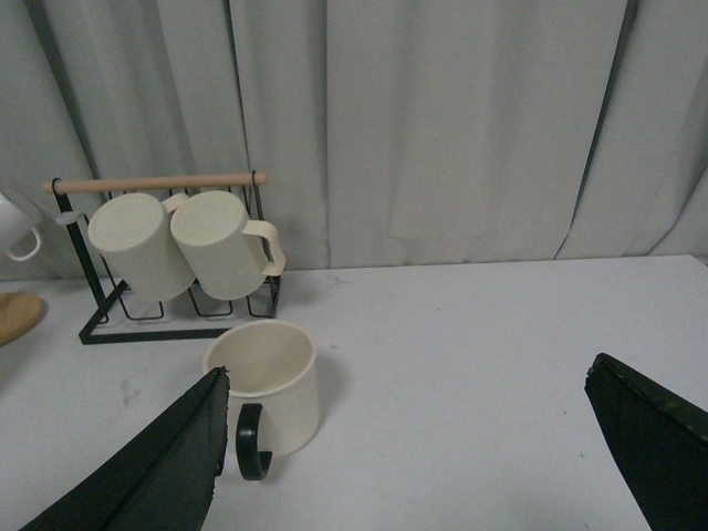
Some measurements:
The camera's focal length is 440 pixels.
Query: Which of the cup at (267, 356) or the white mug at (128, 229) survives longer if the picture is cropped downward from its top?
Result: the cup
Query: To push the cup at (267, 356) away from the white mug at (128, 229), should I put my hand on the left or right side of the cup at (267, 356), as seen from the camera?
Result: left
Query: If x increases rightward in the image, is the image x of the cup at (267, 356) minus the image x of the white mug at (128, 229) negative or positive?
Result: positive
